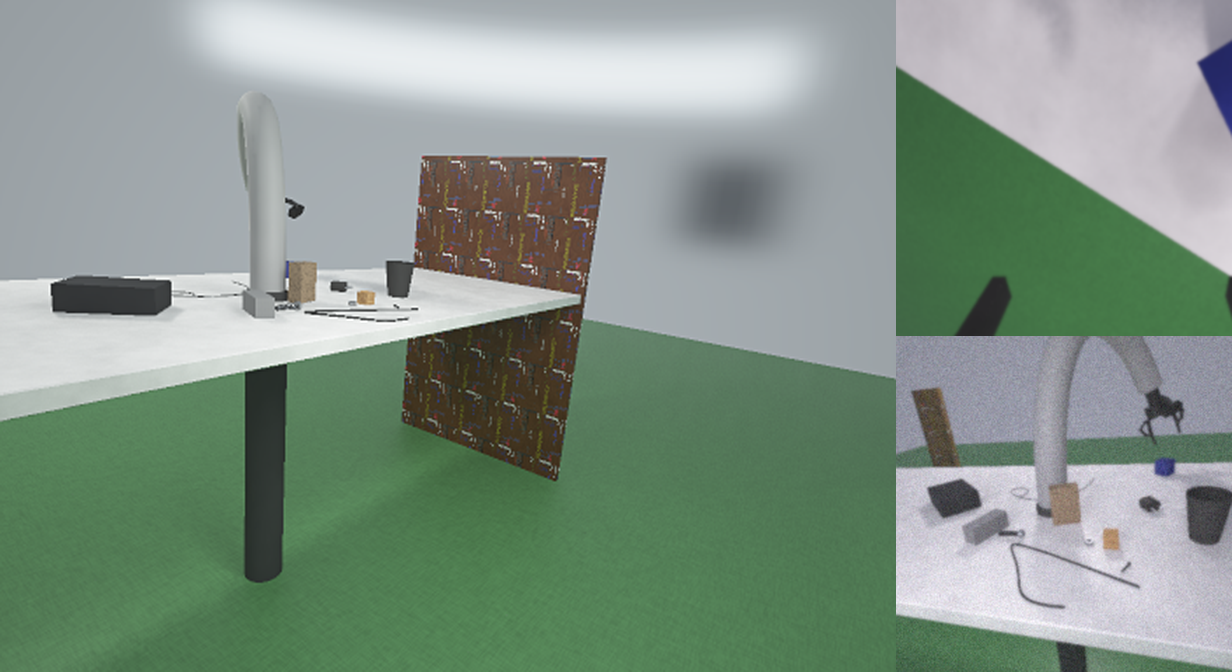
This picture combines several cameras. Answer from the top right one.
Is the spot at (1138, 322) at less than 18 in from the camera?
no
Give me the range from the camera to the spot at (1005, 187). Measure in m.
1.226 m
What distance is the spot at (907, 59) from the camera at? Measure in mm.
260 mm
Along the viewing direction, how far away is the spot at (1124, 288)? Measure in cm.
107.8 cm
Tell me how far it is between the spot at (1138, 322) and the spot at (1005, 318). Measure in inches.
26.2 in
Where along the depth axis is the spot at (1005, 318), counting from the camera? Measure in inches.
57.8 in
